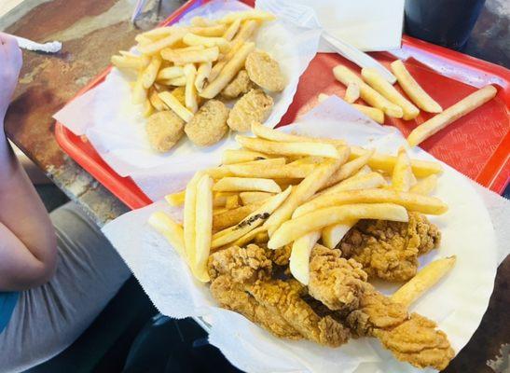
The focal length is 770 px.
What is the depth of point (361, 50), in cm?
70.9
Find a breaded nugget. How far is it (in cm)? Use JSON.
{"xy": [208, 124], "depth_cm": 63.7}
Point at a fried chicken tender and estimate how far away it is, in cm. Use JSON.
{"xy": [391, 246], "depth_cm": 50.9}
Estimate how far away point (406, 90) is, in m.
0.664
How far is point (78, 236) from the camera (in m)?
0.686
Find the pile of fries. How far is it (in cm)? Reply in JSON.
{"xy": [297, 200], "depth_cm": 51.3}
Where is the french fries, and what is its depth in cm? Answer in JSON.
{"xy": [375, 199], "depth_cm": 50.5}
